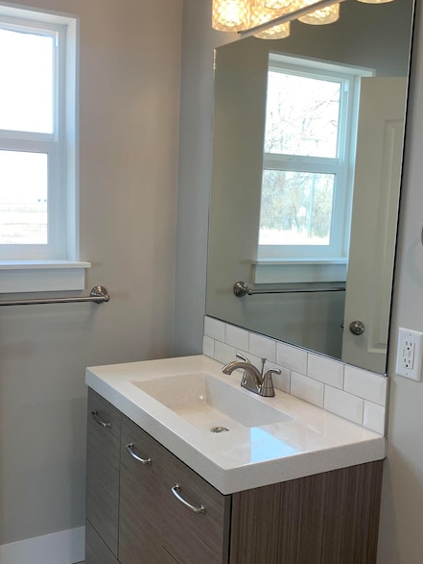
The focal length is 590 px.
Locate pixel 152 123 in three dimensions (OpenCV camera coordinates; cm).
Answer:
(-25, -65, 244)

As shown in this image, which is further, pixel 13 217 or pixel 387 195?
pixel 13 217

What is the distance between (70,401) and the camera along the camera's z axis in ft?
7.88

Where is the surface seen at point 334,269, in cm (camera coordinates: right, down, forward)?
(36, -4, 175)

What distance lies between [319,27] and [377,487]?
1.31m

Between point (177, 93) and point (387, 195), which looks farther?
point (177, 93)

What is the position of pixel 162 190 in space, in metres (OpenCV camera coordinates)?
(-0.21, -0.39, 2.50)

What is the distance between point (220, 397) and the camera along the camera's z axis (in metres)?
2.05

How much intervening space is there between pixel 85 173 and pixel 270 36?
2.82ft

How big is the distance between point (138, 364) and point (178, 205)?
0.73 m

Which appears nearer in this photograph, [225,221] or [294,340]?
[294,340]

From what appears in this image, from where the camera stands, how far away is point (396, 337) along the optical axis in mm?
1536

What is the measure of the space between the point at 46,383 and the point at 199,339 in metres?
0.64

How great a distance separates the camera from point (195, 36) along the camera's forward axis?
2368mm

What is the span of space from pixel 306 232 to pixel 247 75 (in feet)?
2.05

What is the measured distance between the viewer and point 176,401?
2.08 metres

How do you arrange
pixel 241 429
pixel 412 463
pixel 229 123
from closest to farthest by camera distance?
pixel 412 463 < pixel 241 429 < pixel 229 123

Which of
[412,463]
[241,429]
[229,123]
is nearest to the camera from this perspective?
[412,463]

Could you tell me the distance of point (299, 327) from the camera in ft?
6.16

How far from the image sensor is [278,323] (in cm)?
198

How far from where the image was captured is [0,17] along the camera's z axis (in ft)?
7.15

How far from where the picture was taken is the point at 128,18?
2.33 meters

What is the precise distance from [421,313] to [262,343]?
673 millimetres
